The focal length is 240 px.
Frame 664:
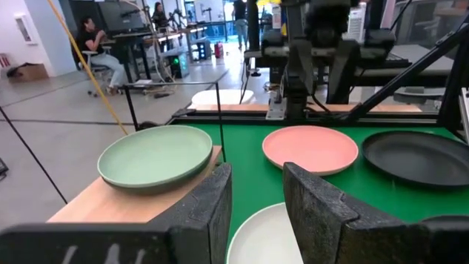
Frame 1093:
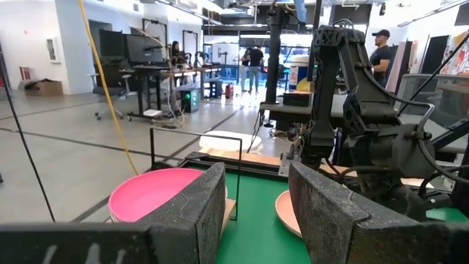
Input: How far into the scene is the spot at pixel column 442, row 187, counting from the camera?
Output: 0.641 m
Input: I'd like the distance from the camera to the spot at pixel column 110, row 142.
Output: 3.254 m
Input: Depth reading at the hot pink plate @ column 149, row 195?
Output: 0.450 m
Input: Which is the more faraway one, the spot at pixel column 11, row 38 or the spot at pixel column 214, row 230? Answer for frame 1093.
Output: the spot at pixel column 11, row 38
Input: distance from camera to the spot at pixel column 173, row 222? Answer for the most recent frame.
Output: 0.058 m
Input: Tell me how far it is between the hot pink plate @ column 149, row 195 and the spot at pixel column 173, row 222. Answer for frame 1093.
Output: 0.430 m
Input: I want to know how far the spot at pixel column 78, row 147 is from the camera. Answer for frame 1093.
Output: 3.019 m
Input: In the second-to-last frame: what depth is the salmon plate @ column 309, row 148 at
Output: 0.525 m
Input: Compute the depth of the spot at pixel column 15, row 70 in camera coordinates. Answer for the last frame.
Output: 5.412 m
